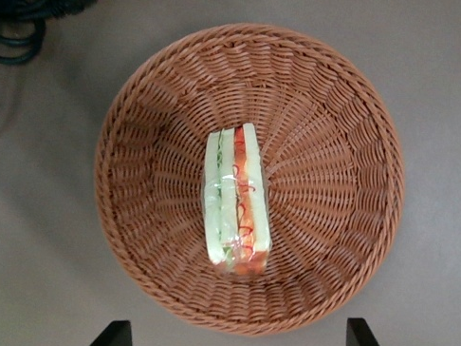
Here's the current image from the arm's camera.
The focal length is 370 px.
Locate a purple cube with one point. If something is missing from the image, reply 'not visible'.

not visible

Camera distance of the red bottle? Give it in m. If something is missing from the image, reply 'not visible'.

not visible

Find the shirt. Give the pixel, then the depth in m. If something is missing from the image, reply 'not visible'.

not visible

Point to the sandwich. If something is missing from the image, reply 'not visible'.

(234, 203)

